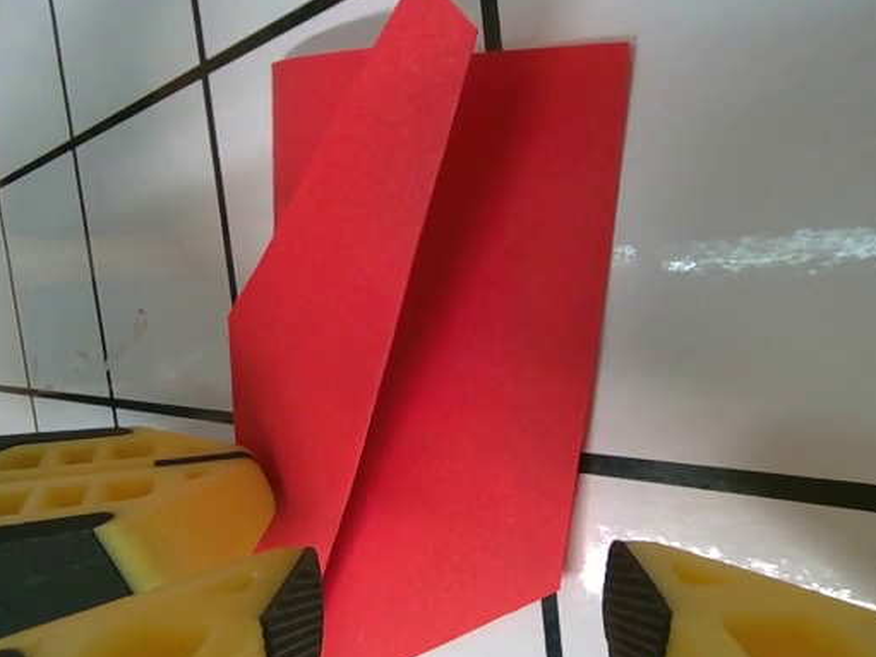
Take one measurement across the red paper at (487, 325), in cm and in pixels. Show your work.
True span ≈ 12.7 cm
Edges: (430, 647), (537, 49)
Span in pixels = √((537 - 430)² + (647 - 49)²) = 607 px
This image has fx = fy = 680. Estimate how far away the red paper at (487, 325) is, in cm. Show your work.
Depth = focal length × true span / span in pixels = 680 × 12.7 / 607 = 14.2 cm
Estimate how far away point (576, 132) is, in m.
0.114
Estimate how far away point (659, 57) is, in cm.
10.4
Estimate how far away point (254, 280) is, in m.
0.147
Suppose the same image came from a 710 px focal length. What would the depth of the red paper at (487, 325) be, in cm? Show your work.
Depth = focal length × true span / span in pixels = 710 × 12.7 / 607 = 14.9 cm
